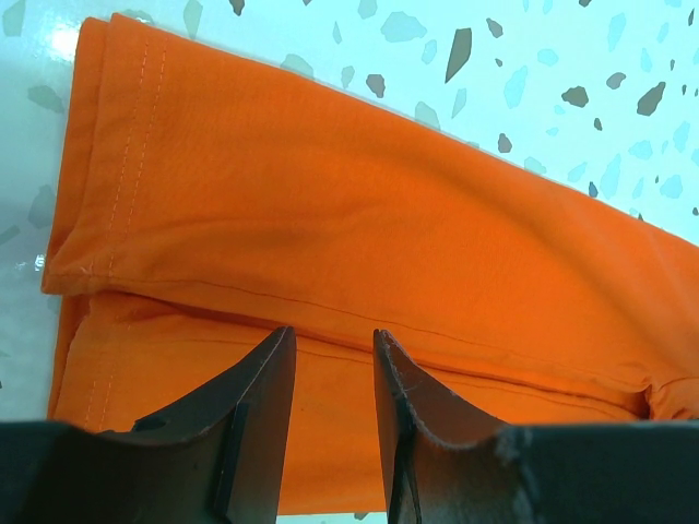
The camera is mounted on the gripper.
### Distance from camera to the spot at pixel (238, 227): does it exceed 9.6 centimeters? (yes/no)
yes

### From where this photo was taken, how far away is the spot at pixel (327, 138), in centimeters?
about 18.8 centimeters

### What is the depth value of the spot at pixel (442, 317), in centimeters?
about 23.6 centimeters

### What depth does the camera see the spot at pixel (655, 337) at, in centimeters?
about 29.1 centimeters

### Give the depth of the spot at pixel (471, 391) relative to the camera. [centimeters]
about 25.6 centimeters

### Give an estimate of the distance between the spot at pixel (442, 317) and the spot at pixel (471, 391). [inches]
about 2.2 inches

